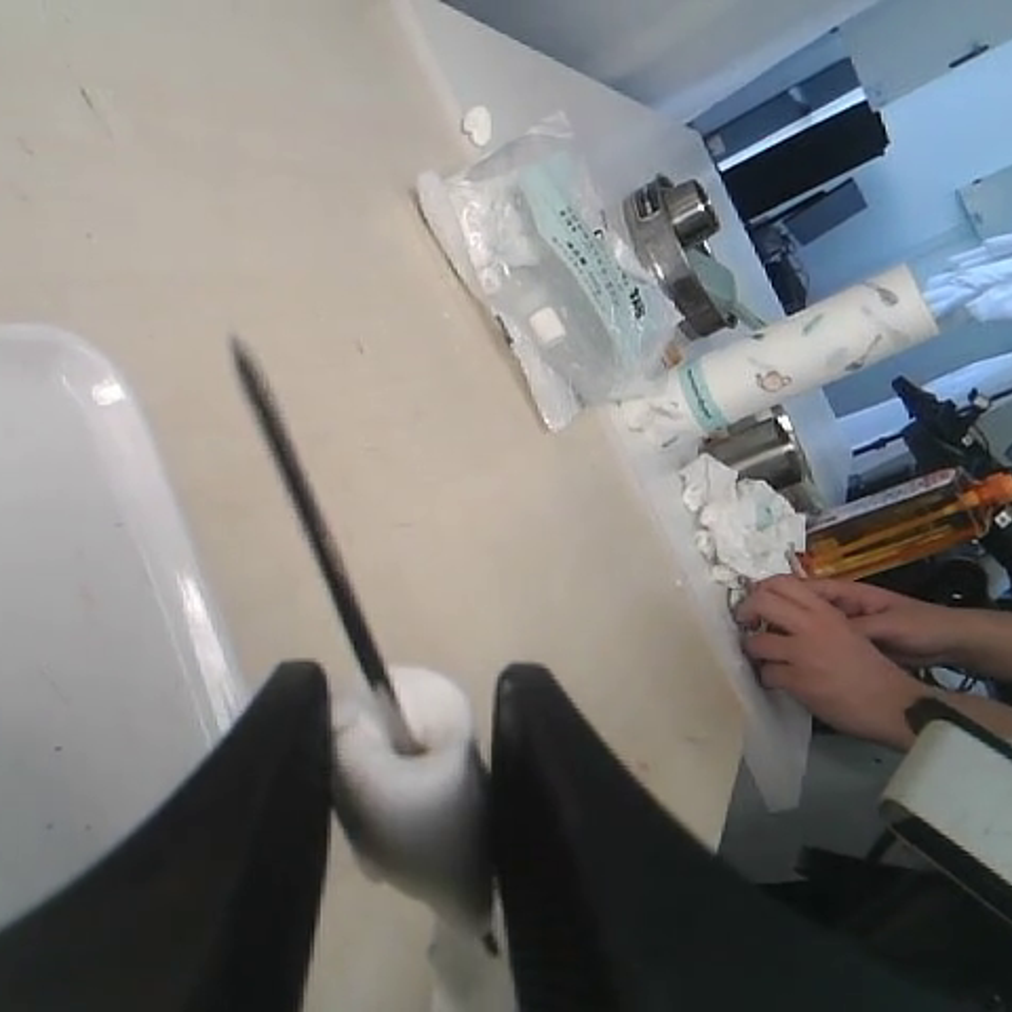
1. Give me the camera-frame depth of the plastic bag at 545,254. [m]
0.785 m.
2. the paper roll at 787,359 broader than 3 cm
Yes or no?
Yes
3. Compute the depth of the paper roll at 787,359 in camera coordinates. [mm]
Around 861 mm.
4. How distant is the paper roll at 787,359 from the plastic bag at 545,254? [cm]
Around 23.5 cm.
